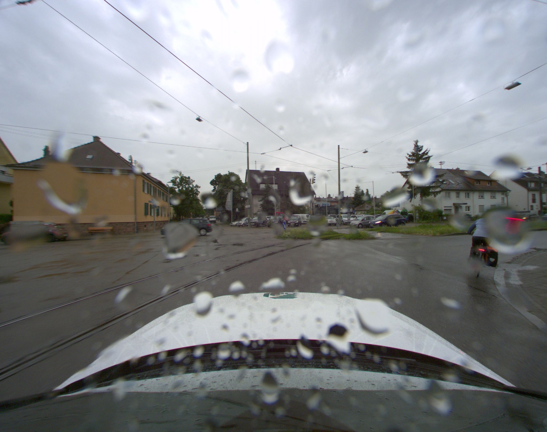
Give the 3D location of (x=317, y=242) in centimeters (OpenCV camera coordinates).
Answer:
(223, 152, 1132)

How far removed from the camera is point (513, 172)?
181 feet

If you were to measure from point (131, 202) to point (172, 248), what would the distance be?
1687 centimetres

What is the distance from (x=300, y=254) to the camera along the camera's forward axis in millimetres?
7985

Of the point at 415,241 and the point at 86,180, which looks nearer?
the point at 415,241

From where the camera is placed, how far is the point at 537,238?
11.9 m

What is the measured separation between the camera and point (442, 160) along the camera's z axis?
49210mm

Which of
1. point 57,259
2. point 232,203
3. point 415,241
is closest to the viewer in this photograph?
point 57,259

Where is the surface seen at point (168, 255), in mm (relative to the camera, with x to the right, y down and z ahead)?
(-4386, 1626, 8280)

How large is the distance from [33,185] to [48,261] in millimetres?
20046

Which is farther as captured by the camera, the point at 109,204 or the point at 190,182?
the point at 190,182

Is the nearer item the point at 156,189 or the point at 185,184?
the point at 156,189

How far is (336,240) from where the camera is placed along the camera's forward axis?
12099 mm

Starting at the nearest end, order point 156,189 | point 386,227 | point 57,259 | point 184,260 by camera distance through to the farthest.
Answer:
1. point 184,260
2. point 57,259
3. point 386,227
4. point 156,189

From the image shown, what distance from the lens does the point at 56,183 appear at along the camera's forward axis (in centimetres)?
2050

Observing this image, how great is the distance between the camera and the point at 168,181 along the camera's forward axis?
160 ft

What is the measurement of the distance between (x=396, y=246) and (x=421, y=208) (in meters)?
34.1

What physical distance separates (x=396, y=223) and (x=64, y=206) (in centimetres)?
3553

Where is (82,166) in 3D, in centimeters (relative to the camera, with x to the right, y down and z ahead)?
(-2032, -498, 2131)

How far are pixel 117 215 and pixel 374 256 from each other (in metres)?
25.6

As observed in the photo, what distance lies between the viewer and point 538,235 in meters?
13.2

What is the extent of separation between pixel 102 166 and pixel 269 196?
87.3 feet

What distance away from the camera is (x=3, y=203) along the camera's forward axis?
27400mm
